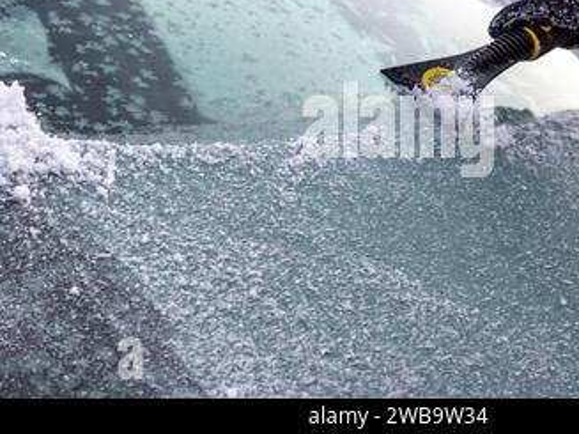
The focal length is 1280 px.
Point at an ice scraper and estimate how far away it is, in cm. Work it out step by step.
Position in the image: (478, 61)
Opposite edges: (393, 82), (555, 39)
Span in the image = √((555 − 393)² + (82 − 39)²) = 168 px
Physical span ≈ 14.9 cm
Depth = focal length × physical span ÷ span in the image = 1280 × 14.9 ÷ 168 = 113.5 cm
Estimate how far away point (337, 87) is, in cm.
111.6
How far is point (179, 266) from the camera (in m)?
0.93
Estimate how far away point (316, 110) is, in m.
1.08
